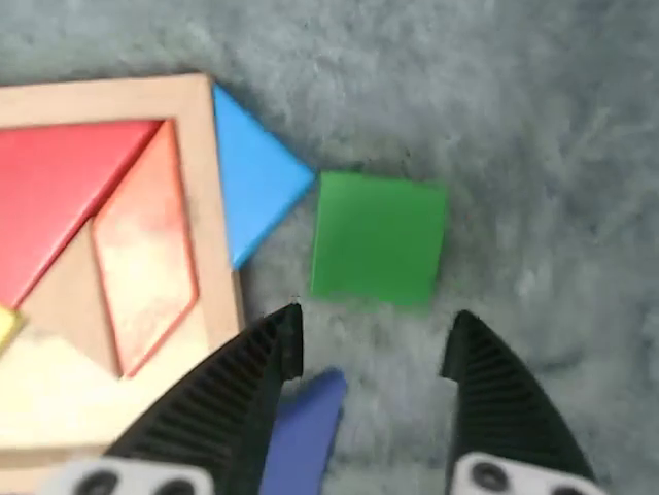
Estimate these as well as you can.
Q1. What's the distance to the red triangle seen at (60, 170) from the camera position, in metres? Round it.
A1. Close to 0.12 metres.

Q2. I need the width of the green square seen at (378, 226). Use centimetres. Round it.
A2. 3 centimetres or so.

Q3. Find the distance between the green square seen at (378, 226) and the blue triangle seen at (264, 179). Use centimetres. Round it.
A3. 3 centimetres

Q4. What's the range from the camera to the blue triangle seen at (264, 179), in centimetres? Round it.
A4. 12 centimetres.

